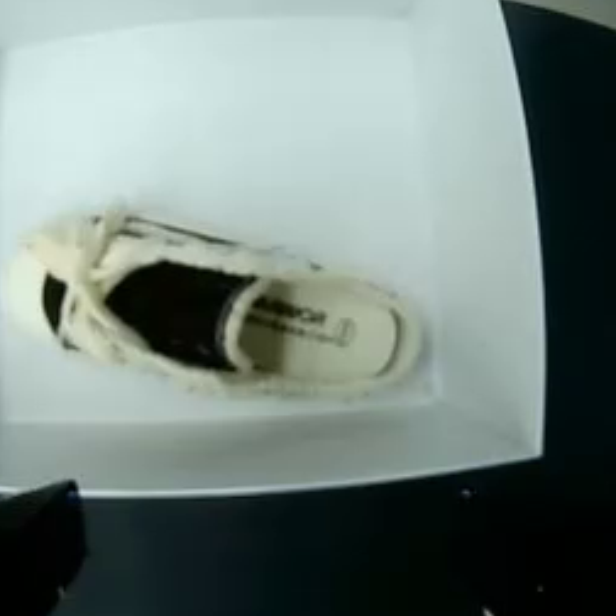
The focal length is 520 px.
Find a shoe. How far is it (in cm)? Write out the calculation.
Position in the image: (194, 309)
Edge pixels: (194, 386), (231, 242)
Size in pixels = √((231 - 194)² + (386 - 242)²) = 149 px
Physical size ≈ 8.0 cm
Depth = focal length · physical size / size in pixels = 520 · 8.0 / 149 = 27.9 cm
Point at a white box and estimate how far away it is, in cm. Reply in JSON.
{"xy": [255, 64], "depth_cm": 33.9}
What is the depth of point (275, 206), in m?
0.342
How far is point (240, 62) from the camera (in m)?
0.339
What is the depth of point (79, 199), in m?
0.337
